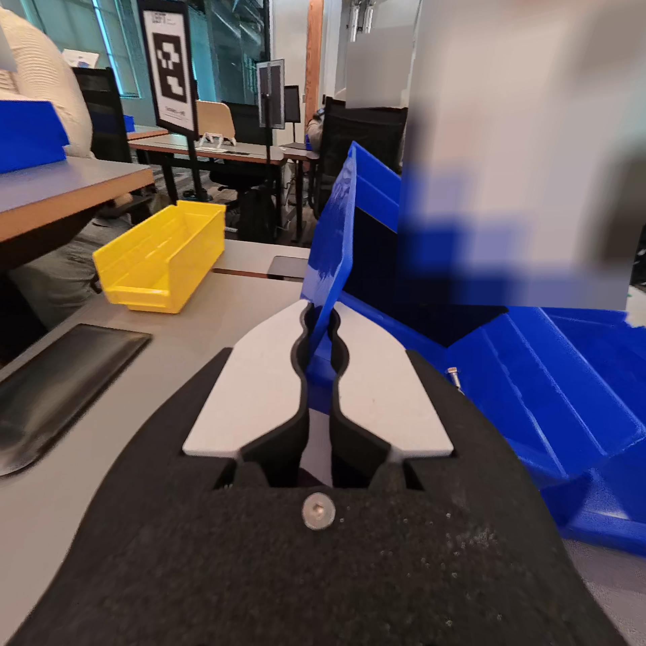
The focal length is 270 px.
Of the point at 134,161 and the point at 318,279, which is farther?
the point at 134,161

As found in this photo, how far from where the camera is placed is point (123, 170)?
56.8cm

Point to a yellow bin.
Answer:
(160, 258)

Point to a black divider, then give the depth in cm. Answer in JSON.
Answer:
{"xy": [370, 265], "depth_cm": 25.1}

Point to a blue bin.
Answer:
[332,244]

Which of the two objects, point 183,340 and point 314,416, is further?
point 183,340

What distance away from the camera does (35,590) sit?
198mm

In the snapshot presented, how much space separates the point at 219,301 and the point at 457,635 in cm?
51.0

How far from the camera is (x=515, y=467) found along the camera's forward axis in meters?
0.06

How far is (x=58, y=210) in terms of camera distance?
417 millimetres

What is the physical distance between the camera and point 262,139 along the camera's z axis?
2.63 meters

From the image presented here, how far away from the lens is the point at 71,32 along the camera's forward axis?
14.553 feet

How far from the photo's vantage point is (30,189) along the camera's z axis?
16.54 inches

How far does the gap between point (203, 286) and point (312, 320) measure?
469mm

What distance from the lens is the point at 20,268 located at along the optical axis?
719mm

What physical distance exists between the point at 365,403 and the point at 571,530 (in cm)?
28.8

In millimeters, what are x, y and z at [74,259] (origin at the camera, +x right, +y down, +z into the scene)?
(-767, -197, 838)

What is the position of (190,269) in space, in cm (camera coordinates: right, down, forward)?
(-22.9, -9.3, 46.9)

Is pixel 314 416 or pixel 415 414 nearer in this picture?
pixel 415 414

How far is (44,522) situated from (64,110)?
39.45 inches
